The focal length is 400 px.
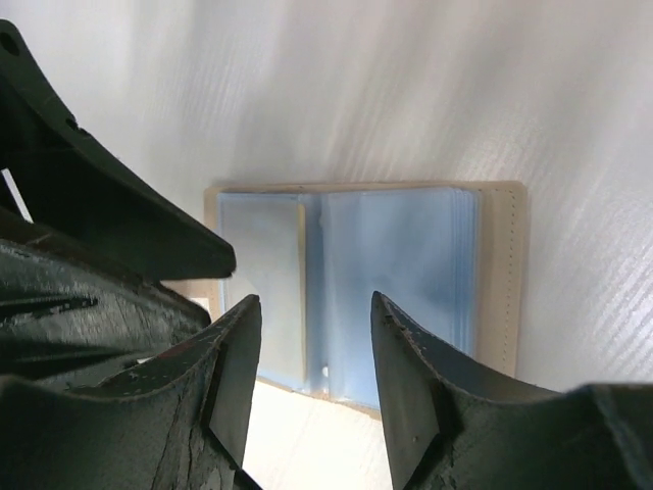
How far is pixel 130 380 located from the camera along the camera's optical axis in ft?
0.238

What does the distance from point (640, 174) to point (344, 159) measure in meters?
0.104

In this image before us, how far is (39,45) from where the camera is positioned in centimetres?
29.6

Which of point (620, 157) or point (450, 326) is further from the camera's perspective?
point (450, 326)

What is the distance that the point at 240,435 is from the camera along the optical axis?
11.0 centimetres

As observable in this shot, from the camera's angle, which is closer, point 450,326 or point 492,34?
point 492,34

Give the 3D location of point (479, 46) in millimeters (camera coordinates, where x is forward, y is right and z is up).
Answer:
(139, 54, 71)

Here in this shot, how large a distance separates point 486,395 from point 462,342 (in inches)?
3.82

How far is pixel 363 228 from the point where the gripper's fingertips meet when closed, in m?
0.041

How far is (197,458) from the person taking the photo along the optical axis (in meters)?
0.072

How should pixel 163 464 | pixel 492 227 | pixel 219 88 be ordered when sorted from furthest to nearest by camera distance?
pixel 219 88 > pixel 492 227 > pixel 163 464

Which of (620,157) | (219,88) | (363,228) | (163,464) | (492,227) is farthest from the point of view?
(219,88)

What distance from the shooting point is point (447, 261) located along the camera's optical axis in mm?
155

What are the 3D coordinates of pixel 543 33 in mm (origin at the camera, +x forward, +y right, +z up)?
(128, 71, 70)

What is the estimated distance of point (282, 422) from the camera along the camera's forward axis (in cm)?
21.6

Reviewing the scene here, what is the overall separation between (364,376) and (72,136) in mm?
153

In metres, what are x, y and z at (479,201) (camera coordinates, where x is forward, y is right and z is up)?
(0.146, 0.056, 0.017)

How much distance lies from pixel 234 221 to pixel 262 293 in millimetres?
40

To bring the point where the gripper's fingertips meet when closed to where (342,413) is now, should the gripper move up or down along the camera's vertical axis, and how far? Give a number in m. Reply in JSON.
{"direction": "down", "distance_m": 0.060}

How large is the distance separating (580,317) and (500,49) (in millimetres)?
95

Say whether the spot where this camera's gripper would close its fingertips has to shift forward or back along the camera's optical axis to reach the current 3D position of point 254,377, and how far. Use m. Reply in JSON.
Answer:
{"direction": "back", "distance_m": 0.019}

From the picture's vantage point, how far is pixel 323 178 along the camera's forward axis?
179 mm

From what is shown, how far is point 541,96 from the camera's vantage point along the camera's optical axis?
0.131 m

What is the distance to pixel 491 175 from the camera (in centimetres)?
14.3

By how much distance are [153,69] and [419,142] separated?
0.170 m

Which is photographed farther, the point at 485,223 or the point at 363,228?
the point at 363,228

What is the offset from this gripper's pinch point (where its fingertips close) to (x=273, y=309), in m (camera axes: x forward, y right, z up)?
(0.053, -0.023, -0.011)
